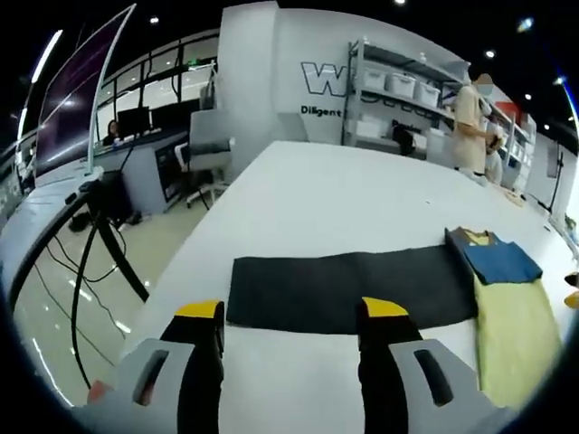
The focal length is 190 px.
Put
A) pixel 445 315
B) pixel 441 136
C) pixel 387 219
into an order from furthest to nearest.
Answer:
pixel 441 136
pixel 387 219
pixel 445 315

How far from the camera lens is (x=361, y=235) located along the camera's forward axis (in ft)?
0.913

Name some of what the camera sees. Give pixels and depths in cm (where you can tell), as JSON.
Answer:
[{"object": "dark template", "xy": [347, 287], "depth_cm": 19.1}, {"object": "yellow-and-blue garment", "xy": [512, 313]}]

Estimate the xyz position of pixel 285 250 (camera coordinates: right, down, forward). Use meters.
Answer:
(-0.011, 0.044, 0.245)

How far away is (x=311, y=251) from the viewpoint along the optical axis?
0.244 meters

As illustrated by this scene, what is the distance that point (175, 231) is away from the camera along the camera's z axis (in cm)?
148.9

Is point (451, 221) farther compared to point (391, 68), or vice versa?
point (391, 68)

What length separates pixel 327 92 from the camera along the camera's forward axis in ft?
6.821

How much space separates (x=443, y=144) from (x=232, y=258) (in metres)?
2.507

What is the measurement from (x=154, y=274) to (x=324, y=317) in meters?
1.408

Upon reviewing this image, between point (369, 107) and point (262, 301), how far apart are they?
2683mm

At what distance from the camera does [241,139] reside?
7.075ft

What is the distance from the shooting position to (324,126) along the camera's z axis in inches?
90.90

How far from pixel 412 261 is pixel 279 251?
18.4 centimetres

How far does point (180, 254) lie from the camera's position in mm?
222

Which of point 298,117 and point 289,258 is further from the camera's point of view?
point 298,117

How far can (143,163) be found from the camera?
1309 millimetres

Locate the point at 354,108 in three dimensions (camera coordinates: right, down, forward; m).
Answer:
(0.620, -1.110, 1.687)
